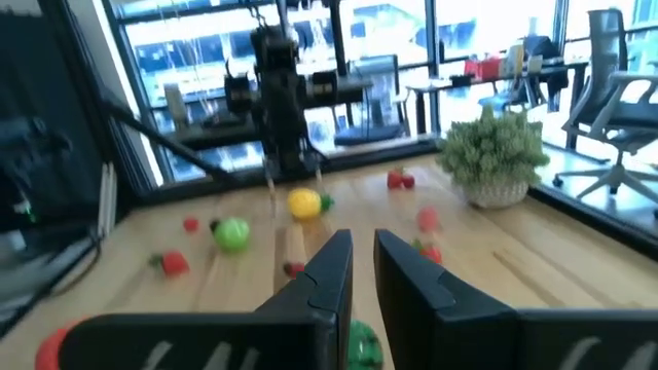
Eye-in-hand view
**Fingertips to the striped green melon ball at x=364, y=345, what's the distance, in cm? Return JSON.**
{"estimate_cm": 21.6}

